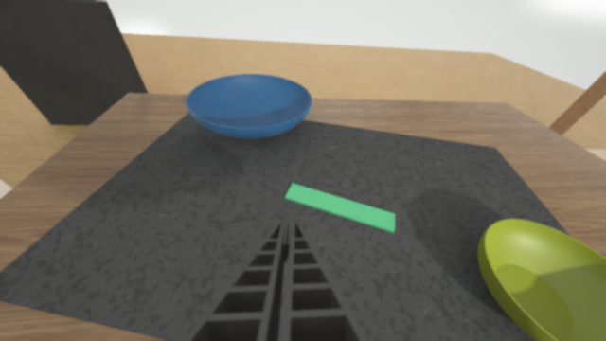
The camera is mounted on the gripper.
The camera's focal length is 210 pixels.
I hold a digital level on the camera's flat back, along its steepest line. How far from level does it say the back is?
Approx. 47 degrees.
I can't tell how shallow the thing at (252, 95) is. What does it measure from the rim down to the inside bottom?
Approx. 4.7 centimeters.
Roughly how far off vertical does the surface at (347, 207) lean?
Approx. 90 degrees.
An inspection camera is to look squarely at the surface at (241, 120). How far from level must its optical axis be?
Approx. 90 degrees.
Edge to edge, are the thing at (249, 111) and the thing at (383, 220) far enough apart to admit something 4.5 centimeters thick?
Yep.
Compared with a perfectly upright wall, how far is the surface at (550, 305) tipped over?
Approx. 90 degrees.
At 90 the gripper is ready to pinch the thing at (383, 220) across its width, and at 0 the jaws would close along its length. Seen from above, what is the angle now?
Approx. 21 degrees.
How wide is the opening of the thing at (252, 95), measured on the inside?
Approx. 19.4 centimeters.
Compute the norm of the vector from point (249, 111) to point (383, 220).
Approx. 30.6 centimeters.
